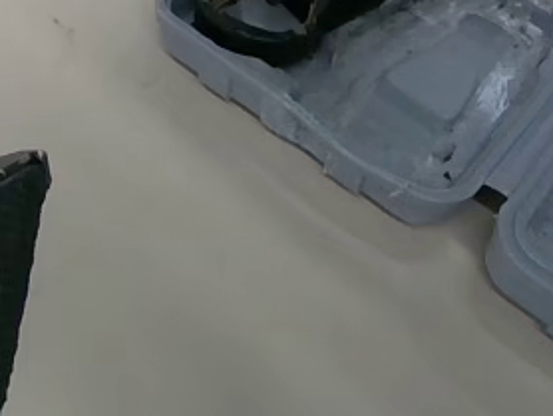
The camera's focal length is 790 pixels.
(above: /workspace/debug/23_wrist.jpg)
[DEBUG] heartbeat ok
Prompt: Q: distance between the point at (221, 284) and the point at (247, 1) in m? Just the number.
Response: 0.100

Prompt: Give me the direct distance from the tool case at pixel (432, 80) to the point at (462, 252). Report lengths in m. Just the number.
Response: 0.060

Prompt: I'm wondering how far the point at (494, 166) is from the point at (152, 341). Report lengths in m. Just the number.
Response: 0.108

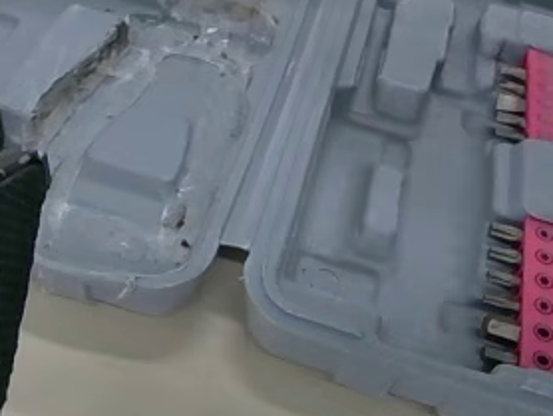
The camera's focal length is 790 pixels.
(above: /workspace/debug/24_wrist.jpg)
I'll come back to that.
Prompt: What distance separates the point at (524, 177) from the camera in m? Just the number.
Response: 0.226

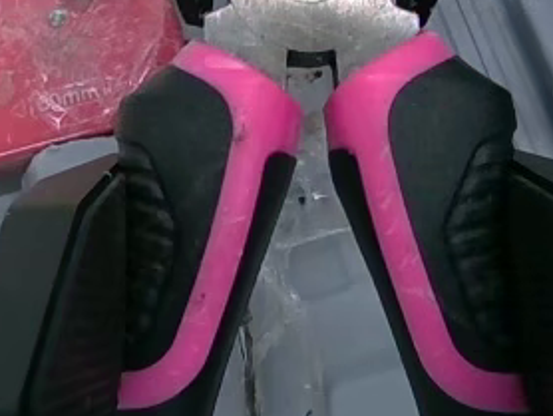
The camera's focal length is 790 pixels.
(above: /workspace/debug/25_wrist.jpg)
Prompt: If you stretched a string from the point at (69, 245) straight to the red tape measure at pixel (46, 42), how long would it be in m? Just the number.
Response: 0.123

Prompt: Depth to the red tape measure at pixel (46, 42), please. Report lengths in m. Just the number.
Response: 0.181

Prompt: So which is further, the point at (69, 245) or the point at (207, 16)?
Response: point at (207, 16)

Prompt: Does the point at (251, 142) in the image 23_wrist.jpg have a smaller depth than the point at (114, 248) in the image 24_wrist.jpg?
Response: no

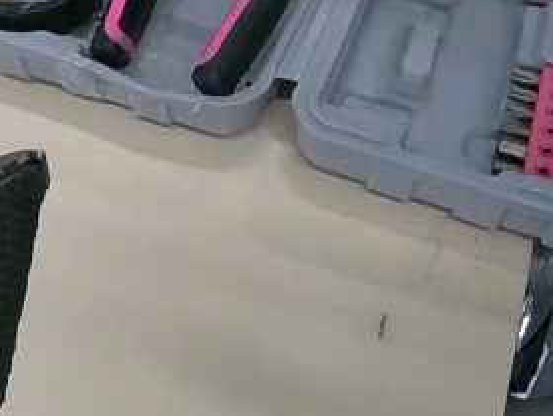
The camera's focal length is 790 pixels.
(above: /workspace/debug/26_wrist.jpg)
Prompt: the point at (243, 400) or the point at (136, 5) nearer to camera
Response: point at (243, 400)

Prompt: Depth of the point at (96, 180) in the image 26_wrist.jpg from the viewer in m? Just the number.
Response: 0.233

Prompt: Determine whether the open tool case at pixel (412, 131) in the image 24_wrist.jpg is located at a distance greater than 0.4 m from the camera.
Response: no

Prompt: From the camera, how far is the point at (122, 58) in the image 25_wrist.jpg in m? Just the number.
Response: 0.181

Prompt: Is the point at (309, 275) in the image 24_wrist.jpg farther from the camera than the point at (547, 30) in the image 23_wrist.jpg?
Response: no

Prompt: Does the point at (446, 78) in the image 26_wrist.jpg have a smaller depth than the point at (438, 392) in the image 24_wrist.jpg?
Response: no

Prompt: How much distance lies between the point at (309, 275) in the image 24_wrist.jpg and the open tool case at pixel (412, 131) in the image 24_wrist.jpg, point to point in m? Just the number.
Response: 0.065

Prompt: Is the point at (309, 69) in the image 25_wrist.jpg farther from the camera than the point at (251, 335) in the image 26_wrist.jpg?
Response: no

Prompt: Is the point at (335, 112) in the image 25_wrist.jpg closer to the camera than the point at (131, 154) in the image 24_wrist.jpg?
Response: yes

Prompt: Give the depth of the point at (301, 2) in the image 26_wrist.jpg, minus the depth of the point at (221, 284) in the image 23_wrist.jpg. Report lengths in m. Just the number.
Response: 0.045

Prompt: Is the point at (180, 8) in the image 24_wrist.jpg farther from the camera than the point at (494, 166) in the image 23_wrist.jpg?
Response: yes

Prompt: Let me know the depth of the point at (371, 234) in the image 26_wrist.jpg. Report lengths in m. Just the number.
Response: 0.228

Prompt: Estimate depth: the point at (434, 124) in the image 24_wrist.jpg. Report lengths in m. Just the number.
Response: 0.247

